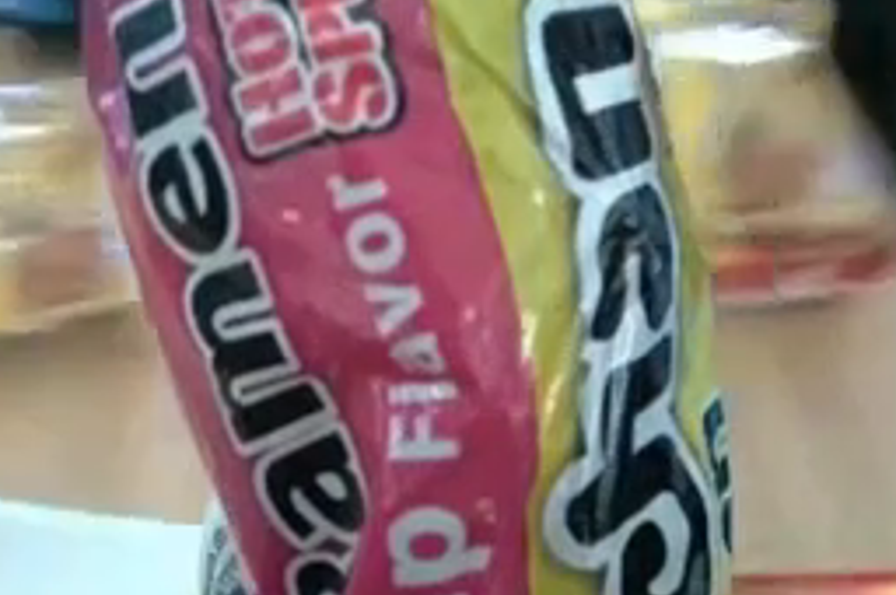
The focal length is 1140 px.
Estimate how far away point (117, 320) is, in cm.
41.1
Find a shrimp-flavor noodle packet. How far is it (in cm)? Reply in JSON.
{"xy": [418, 372], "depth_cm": 6.6}
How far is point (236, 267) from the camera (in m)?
0.070
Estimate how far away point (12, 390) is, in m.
0.385
